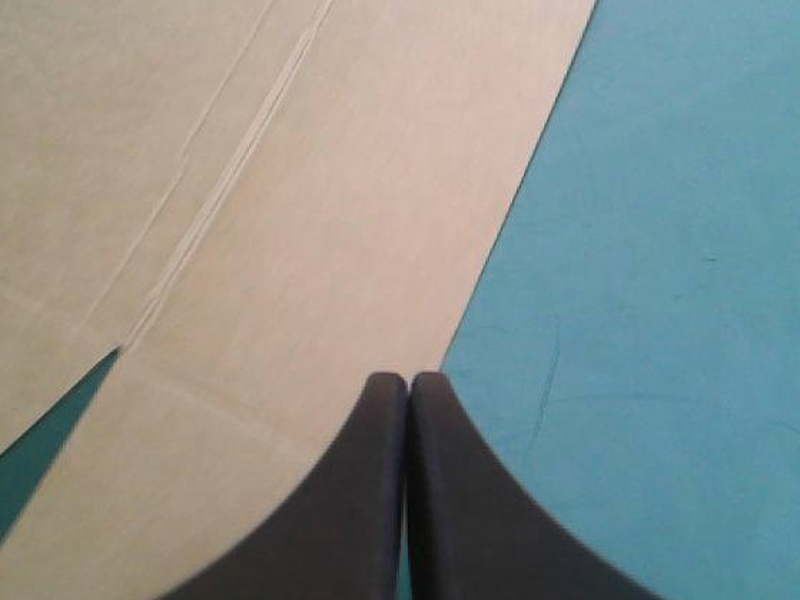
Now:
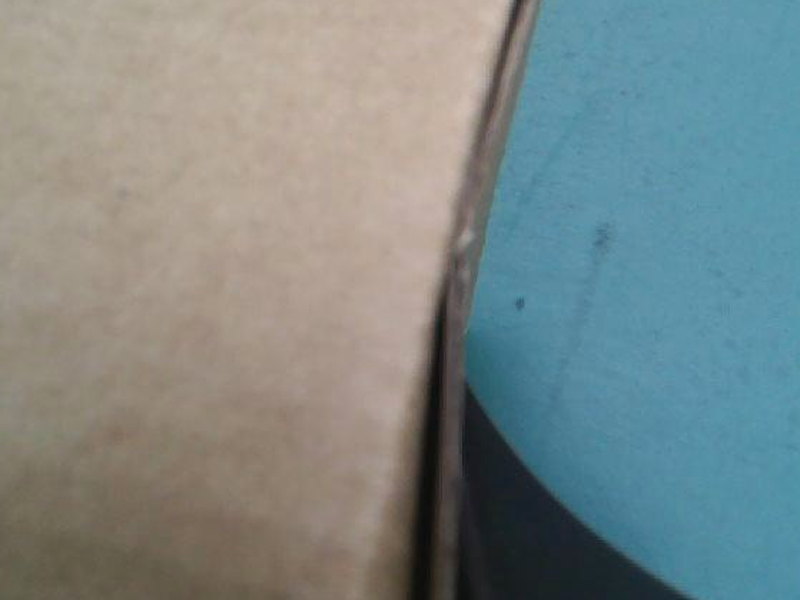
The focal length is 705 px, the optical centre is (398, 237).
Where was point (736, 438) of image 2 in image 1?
out of view
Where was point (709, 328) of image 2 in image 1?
out of view
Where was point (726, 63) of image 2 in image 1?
out of view
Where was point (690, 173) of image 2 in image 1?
out of view
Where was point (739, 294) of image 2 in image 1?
out of view
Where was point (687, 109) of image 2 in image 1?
out of view
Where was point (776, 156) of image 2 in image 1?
out of view
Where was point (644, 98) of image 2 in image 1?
out of view
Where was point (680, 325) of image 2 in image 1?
out of view
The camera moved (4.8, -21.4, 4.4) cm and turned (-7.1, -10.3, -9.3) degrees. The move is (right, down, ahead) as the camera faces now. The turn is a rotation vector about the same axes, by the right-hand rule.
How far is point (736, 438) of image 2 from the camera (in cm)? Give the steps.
In image 1: out of view, so can't triangulate
Depth by eye: about 22.3 cm
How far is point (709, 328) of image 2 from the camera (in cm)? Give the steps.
In image 1: out of view, so can't triangulate
Depth by eye: about 23.4 cm
